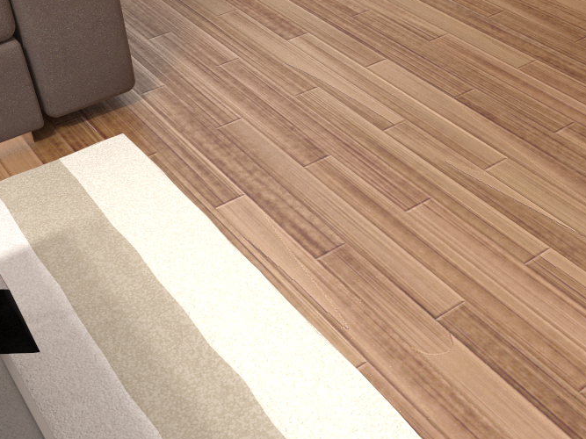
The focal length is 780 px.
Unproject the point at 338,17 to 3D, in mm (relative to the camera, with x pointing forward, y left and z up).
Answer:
(2556, -151, 666)

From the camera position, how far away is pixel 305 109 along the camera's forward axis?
2150mm

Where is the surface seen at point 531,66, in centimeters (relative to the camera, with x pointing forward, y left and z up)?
(227, -71, 45)

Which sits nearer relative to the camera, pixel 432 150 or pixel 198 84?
pixel 432 150

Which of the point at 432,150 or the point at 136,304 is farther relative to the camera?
the point at 432,150

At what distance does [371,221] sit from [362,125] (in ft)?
1.29

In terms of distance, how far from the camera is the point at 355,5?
2620 mm

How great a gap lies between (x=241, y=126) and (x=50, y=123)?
1.73ft

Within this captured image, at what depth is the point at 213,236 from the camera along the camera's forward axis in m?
1.75

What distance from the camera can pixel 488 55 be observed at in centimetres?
233

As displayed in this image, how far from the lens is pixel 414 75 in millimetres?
2262

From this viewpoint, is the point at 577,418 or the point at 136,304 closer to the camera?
the point at 577,418

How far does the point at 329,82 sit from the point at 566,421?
122 cm

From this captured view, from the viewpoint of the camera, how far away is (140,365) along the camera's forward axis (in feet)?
4.89

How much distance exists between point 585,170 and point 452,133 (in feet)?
1.14

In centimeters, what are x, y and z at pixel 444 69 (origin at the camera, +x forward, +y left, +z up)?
(228, -45, 44)

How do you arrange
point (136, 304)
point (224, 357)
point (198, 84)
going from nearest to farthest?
1. point (224, 357)
2. point (136, 304)
3. point (198, 84)

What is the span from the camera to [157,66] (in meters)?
2.36

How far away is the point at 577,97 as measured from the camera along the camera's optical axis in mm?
2134

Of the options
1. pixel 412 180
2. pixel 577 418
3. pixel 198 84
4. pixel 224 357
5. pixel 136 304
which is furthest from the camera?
pixel 198 84

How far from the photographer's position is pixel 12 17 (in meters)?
1.86

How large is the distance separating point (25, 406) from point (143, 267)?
23.7 inches

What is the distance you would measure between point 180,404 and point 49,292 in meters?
0.42
